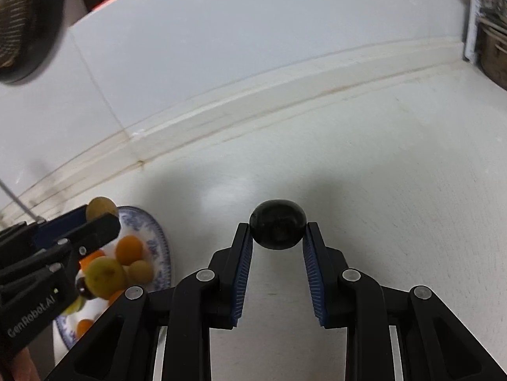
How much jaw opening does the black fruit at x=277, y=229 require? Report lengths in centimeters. 2.8cm
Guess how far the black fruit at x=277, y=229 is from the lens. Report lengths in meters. 0.111m
